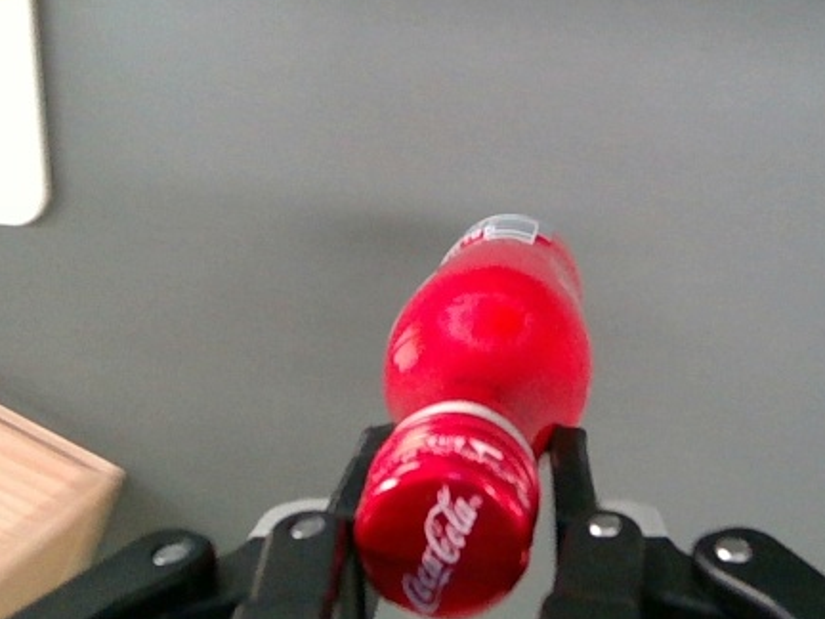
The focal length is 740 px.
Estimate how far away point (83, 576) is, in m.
0.10
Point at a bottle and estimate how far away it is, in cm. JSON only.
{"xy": [487, 358], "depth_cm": 14.6}
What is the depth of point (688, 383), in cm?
57.9
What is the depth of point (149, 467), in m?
0.66
